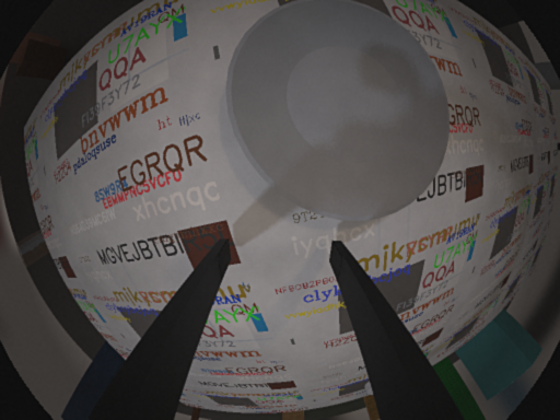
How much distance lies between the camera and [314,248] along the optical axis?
0.458 feet

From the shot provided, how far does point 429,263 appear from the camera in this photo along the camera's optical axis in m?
0.15

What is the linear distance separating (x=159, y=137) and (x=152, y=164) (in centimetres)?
2.1

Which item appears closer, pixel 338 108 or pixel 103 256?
pixel 338 108

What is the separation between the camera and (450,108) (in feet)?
0.35

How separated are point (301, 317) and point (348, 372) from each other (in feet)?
0.59

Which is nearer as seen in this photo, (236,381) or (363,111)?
(363,111)

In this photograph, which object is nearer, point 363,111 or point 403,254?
point 363,111

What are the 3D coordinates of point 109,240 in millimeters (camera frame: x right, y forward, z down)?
(-166, 134, 29)

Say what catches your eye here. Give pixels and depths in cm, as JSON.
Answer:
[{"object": "plate", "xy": [338, 108], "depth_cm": 10.7}]

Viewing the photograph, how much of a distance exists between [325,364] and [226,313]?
0.16 metres

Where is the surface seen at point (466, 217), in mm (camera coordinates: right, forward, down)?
(202, 138, 8)

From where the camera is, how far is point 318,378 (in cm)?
21.1

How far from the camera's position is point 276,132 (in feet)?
0.34

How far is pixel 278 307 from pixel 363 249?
0.294 ft

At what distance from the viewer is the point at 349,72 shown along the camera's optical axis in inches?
3.91

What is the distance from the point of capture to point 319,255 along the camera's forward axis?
141 millimetres

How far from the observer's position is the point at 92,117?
0.326ft
